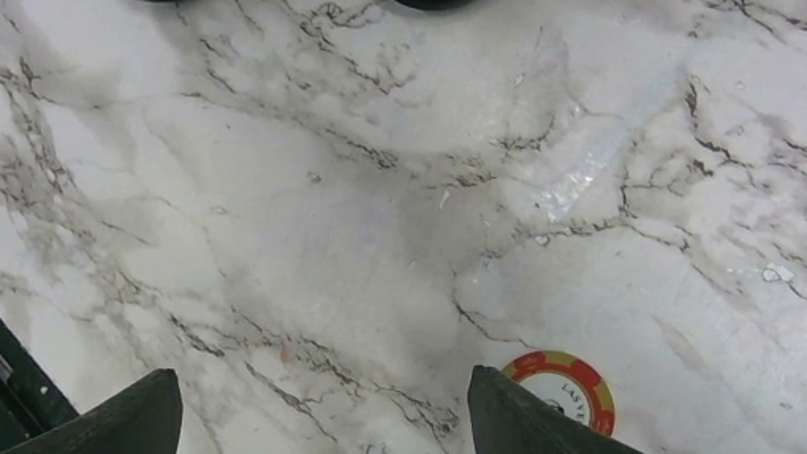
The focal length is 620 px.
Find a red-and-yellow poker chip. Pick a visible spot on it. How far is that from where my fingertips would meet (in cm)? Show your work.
Where the fingertips would meet: pixel (323, 384), depth ≈ 14.9 cm
Red-and-yellow poker chip: pixel (560, 378), depth ≈ 20.0 cm
Ahead = object depth − fingertip depth = 20.0 − 14.9 = 5.1 cm
Right of the fingertips ≈ 7.4 cm
Down from the fingertips ≈ 0.5 cm
Distance = √(ahead² + right² + down²) = √(5.1² + 7.4² + 0.5²) = 9.0 cm
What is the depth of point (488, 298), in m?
0.21
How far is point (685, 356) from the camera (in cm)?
18.8
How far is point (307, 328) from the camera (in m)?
0.24
